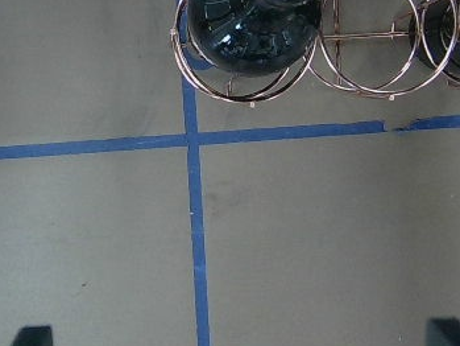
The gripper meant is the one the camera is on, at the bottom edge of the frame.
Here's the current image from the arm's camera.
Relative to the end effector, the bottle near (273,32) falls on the right.
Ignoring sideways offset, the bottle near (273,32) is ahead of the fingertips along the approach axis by 15 centimeters.
